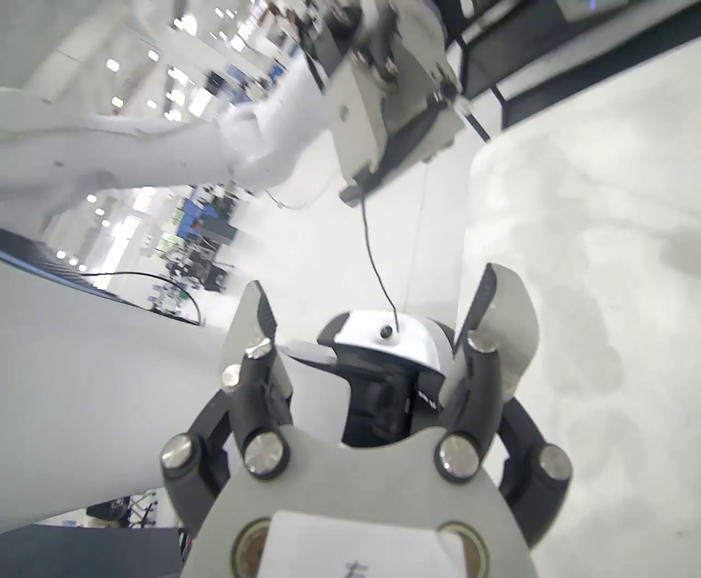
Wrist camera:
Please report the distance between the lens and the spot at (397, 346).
77.1 cm.

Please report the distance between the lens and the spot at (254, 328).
9.5 cm.

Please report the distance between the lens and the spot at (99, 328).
25.1 cm.

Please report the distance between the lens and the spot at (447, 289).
131.4 cm.

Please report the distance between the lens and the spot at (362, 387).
80.7 cm.

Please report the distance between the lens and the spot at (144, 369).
27.8 cm.

